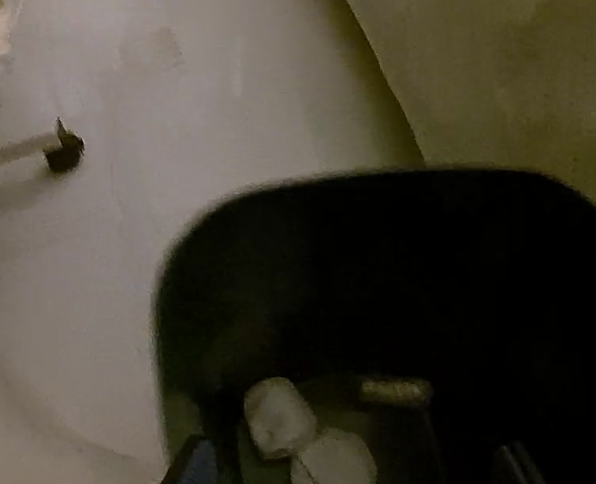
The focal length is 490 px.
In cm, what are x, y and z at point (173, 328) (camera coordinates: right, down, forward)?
(-4.7, 3.1, 17.6)

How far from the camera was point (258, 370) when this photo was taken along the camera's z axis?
1.151 feet

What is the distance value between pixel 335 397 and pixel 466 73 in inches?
11.92

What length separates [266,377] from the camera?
0.369 metres

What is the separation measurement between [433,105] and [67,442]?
0.471 metres

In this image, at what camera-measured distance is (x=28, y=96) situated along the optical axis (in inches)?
23.73

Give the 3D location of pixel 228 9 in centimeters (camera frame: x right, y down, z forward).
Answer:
(-12.1, -38.4, 72.8)

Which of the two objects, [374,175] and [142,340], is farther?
[142,340]

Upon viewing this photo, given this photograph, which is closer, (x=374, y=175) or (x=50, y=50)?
(x=374, y=175)

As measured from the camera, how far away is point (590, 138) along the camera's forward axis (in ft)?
0.827

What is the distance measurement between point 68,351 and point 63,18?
589mm

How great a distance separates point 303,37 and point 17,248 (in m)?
0.494

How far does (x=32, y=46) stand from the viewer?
2.171 feet

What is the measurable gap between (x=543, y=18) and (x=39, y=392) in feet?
1.761

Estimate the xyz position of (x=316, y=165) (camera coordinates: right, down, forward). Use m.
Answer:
(0.021, -0.091, 0.571)

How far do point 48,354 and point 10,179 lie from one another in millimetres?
241

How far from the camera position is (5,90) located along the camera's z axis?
1.988 feet

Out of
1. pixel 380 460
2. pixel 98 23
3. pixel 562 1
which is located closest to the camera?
pixel 562 1

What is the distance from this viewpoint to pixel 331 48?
68.9 cm

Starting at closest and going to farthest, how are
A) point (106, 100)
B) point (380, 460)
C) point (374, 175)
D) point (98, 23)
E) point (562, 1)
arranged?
point (374, 175), point (562, 1), point (380, 460), point (106, 100), point (98, 23)

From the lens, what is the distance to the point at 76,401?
1.358ft

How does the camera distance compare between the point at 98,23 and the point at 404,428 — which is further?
the point at 98,23

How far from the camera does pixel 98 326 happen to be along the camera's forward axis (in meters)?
0.452
